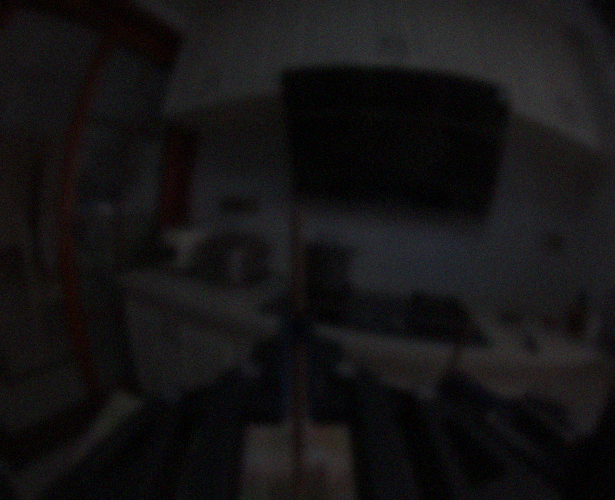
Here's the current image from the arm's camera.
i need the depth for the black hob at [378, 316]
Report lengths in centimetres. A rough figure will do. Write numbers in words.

eighty-six centimetres

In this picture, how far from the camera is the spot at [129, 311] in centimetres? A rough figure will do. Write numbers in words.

one hundred centimetres

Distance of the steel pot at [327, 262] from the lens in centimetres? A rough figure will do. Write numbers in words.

ninety-two centimetres

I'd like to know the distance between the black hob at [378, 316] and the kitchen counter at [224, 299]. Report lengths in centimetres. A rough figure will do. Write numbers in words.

fifty-six centimetres

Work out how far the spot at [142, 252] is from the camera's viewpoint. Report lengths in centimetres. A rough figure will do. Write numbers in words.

one hundred thirty-four centimetres

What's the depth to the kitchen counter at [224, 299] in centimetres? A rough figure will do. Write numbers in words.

ninety-one centimetres

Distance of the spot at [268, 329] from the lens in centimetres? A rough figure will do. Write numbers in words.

seventy-five centimetres

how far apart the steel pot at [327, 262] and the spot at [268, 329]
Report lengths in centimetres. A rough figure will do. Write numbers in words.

thirty-two centimetres

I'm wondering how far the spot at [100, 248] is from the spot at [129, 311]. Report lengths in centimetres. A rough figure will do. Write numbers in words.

thirty-eight centimetres

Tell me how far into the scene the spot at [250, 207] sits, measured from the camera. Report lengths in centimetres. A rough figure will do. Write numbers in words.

one hundred thirty-nine centimetres

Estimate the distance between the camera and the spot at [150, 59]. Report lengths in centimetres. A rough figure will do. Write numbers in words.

one hundred centimetres

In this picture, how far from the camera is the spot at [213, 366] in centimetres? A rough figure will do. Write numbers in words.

eighty-seven centimetres

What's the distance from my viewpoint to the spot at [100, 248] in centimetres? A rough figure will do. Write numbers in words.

one hundred three centimetres

